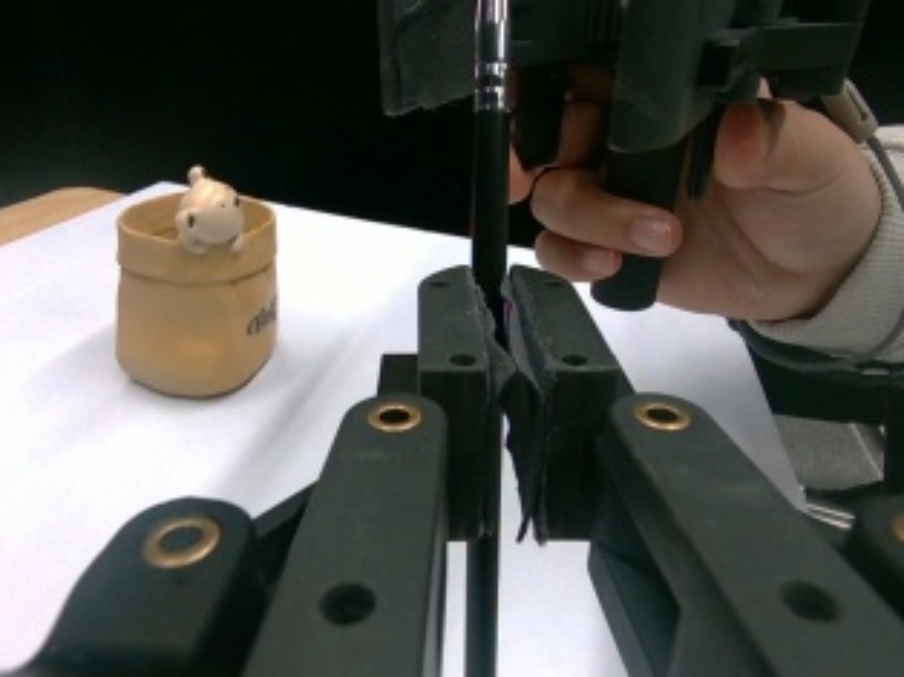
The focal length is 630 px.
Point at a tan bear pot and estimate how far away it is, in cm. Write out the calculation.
Pixel: (194, 298)
Edges: (120, 293), (275, 297)
Size in pixels = √((275 − 120)² + (297 − 293)²) = 155 px
Actual size ≈ 7.0 cm
Depth = focal length × actual size / size in pixels = 630 × 7.0 / 155 = 28.5 cm
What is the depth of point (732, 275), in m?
0.235
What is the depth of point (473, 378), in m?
0.077
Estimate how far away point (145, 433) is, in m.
0.279
